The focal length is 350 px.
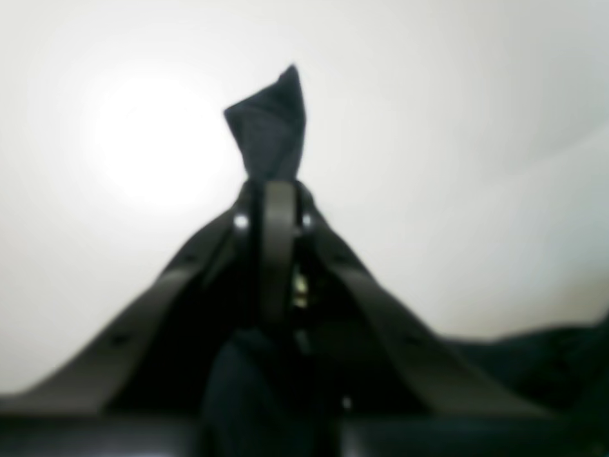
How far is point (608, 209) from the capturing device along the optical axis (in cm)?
25.0

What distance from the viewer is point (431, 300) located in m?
0.218

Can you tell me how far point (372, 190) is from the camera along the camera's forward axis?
0.218 metres

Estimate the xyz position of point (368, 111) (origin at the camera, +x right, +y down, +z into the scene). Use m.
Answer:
(0.039, -0.073, 0.225)

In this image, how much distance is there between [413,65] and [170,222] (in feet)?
0.601

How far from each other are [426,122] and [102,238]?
206 mm

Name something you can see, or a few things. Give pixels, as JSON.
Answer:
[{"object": "T-shirt", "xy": [270, 133]}]

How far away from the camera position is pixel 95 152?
7.19 inches

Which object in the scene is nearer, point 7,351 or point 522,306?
point 7,351

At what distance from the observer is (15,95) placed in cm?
17.9

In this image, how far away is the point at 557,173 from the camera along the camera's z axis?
0.806 feet

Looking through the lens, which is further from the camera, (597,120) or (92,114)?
(597,120)

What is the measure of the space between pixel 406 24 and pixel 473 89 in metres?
0.062

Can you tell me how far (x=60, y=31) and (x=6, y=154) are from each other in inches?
3.13

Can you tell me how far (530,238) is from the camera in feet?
0.773

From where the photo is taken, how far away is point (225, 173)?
0.200 meters

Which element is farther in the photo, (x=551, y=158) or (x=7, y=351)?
(x=551, y=158)

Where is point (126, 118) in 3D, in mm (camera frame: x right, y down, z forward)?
(-101, -62, 189)
